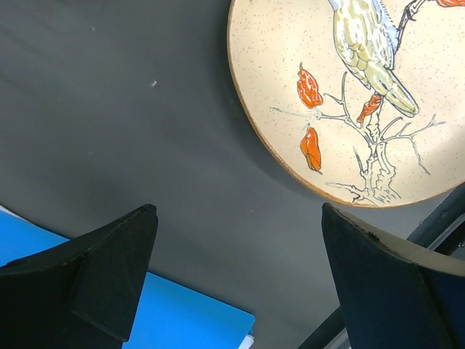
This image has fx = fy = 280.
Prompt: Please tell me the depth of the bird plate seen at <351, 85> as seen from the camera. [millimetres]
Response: 184

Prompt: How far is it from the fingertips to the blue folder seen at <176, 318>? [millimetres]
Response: 145

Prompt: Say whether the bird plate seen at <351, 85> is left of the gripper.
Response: no

